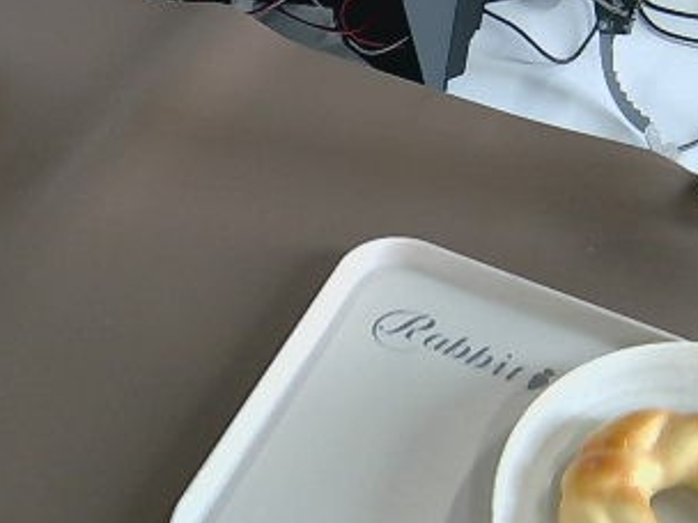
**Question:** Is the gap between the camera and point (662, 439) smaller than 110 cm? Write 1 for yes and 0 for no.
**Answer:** 1

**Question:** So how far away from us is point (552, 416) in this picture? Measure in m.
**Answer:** 0.481 m

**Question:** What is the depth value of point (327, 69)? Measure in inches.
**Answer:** 26.5 in

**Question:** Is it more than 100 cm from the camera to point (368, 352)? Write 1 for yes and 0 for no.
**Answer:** 0

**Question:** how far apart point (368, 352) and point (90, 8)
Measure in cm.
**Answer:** 34.0 cm

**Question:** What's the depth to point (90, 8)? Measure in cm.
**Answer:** 70.6 cm

